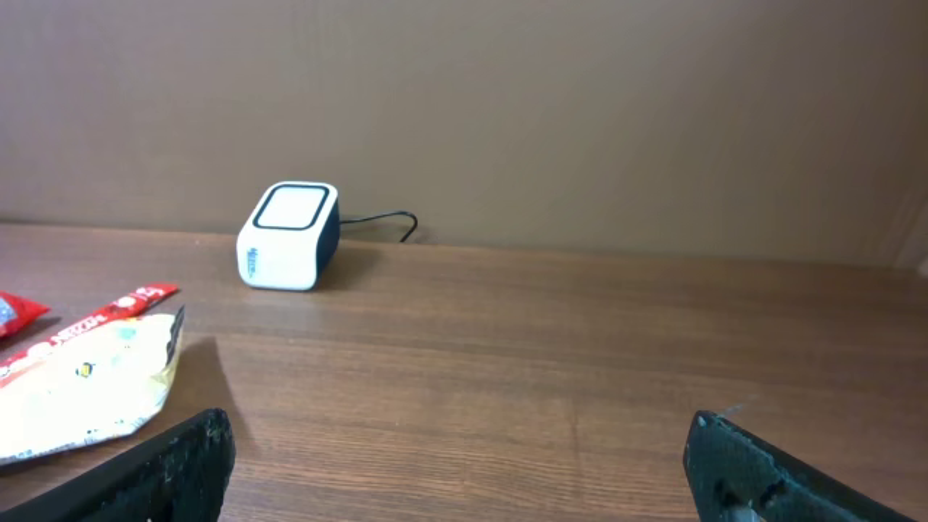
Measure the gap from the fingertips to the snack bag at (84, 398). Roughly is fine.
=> ~33 cm.
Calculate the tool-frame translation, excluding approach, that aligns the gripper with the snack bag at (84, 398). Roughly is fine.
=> 25 cm to the left, then 14 cm down.
